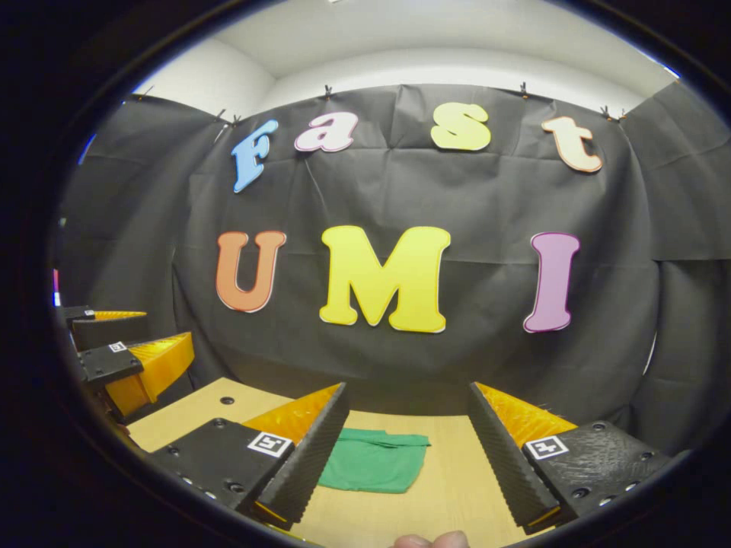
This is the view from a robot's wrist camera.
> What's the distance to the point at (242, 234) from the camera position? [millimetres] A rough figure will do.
793 mm
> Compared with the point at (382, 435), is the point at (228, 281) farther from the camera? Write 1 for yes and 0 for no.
1
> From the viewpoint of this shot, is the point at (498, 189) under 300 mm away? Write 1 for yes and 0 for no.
0
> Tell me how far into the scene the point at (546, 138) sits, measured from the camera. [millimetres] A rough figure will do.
586 mm
